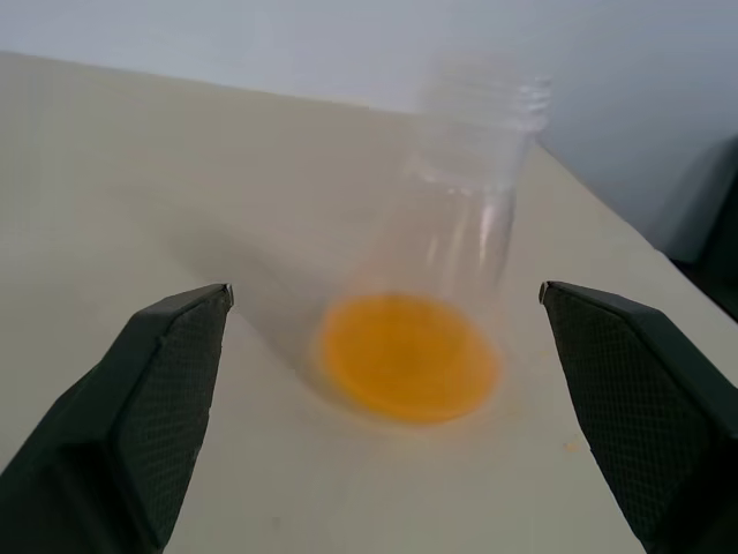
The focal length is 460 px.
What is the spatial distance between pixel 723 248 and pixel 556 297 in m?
0.993

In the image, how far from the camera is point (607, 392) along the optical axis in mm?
77

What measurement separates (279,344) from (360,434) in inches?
2.63

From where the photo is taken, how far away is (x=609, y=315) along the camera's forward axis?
0.077 metres

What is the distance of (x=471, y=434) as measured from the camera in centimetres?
21.6

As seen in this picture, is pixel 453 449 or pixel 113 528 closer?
pixel 113 528

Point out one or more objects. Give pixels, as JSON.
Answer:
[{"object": "larger flask", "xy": [444, 248]}, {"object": "orange liquid", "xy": [407, 357]}]

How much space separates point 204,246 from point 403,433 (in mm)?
191

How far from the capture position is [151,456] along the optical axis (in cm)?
6.4

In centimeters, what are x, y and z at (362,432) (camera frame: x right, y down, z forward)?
(0.0, 7.2, 20.9)

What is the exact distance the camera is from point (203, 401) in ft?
0.282

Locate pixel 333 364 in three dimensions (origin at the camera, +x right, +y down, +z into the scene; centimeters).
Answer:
(-1.5, 4.5, 23.6)

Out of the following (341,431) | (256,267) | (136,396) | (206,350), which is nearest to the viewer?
(136,396)

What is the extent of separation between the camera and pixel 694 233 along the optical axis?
870 mm

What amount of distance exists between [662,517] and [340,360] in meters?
0.181

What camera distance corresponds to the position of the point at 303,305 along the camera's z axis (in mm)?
273

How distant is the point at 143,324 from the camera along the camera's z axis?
0.233 feet

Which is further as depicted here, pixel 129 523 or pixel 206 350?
pixel 206 350
